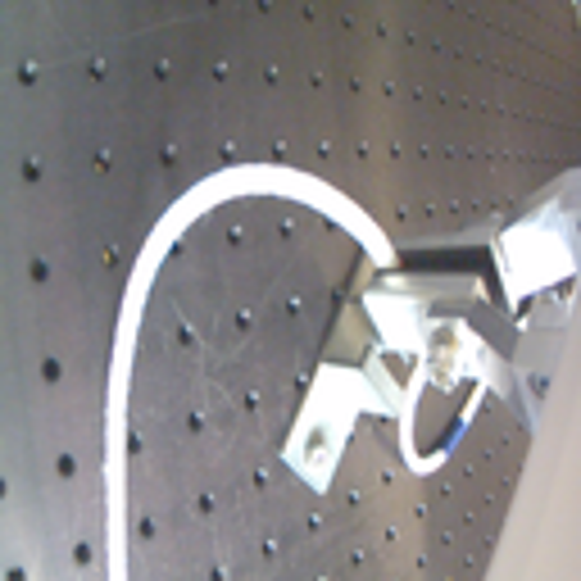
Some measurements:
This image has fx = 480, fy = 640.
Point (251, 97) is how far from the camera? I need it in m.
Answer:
0.185 m
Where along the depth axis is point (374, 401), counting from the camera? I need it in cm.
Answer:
19.6 cm
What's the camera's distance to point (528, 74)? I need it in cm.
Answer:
33.6 cm
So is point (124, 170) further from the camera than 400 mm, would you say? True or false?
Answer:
false
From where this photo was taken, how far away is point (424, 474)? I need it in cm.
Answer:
24.7 cm
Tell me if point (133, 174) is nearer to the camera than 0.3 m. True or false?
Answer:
true
